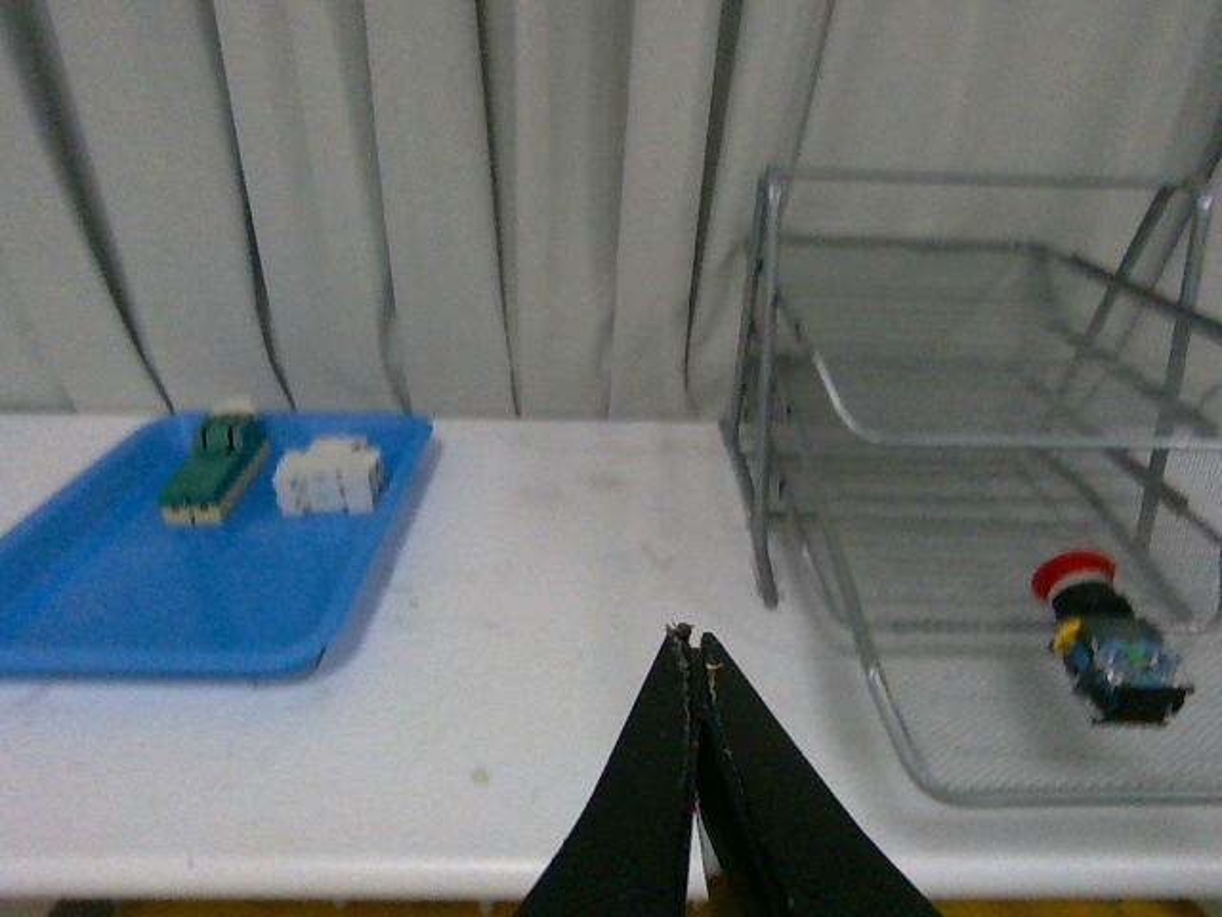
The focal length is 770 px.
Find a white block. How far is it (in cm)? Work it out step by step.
Position in the image: (329, 480)
Edge pixels: (273, 476), (384, 473)
Apparent span = √((384 − 273)² + (476 − 473)²) = 111 px
True span ≈ 8.1 cm
Depth = focal length × true span ÷ apparent span = 770 × 8.1 ÷ 111 = 56.2 cm
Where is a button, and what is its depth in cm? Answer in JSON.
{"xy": [1106, 640], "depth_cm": 31.8}
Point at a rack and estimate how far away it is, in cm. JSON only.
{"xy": [764, 497], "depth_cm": 51.7}
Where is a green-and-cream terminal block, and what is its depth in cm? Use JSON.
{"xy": [216, 465], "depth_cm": 60.6}
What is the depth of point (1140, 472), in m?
0.502
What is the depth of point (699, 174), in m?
0.598
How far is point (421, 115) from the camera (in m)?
0.576
